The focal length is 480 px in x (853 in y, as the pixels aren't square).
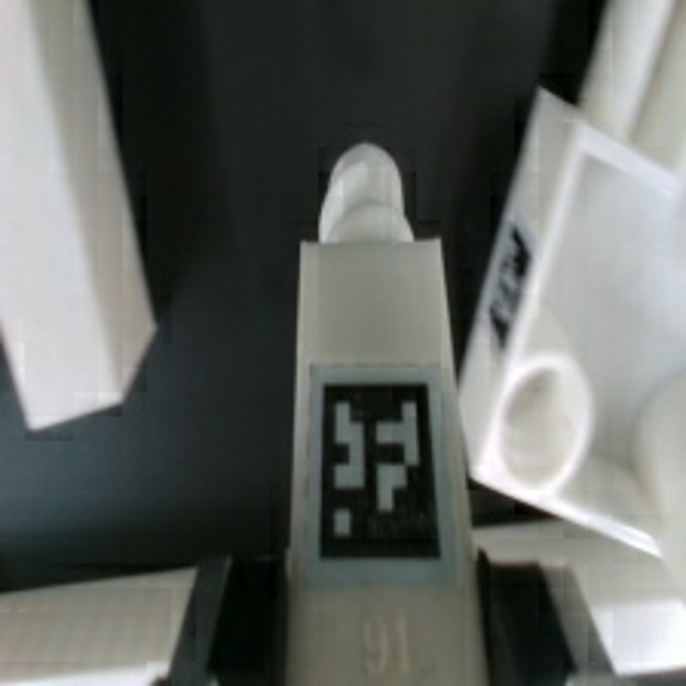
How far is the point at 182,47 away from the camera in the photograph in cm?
15.6

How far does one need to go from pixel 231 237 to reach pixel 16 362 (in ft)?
0.225

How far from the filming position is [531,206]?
15.3cm

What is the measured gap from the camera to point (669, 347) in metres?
0.182

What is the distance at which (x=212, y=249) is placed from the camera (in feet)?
0.570

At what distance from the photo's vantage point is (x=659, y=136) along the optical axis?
0.145 meters

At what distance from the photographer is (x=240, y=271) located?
0.176 meters

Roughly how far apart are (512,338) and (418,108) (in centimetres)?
5.2

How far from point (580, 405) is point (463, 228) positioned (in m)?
0.051

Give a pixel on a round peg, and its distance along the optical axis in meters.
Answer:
(362, 194), 0.103 meters

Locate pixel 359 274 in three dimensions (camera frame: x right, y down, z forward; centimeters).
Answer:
(0.2, -0.7, 8.9)

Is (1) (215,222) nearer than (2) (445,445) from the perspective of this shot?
No

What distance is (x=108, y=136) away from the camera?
0.160 meters

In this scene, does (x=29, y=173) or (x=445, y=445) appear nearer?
(x=445, y=445)

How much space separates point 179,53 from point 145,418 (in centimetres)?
8.1

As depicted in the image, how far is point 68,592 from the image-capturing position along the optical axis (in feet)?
0.675

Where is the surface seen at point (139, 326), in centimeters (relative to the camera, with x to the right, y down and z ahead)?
(-7.3, -0.2, 16.9)

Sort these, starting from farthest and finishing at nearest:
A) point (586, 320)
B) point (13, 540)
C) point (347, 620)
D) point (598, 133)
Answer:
point (13, 540) > point (586, 320) > point (598, 133) > point (347, 620)
